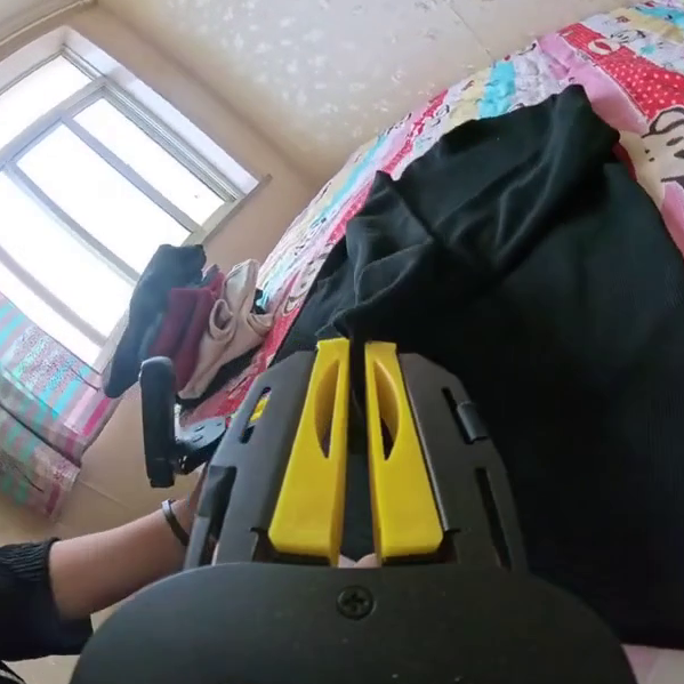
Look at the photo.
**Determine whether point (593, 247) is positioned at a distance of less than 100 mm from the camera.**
no

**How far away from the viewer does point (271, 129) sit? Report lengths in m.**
1.971 m

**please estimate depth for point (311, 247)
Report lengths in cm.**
97.5 cm

